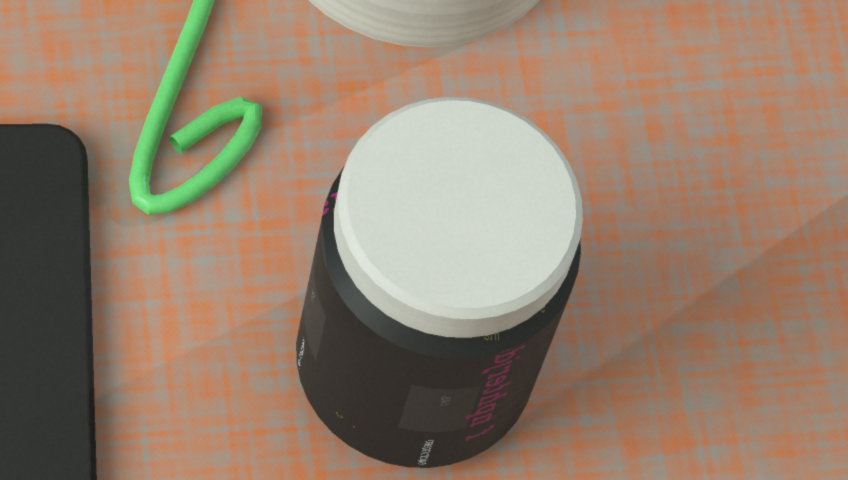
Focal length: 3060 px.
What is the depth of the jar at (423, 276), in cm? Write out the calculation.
Actual size ≈ 6.3 cm
Edge pixels: (318, 235), (556, 329)
Size in the image = √((556 − 318)² + (329 − 235)²) = 256 px
Distance = focal length × actual size / size in the image = 3060 × 6.3 / 256 = 75.3 cm
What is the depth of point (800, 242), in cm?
85.4
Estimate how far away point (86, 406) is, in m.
0.799
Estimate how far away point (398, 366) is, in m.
0.749
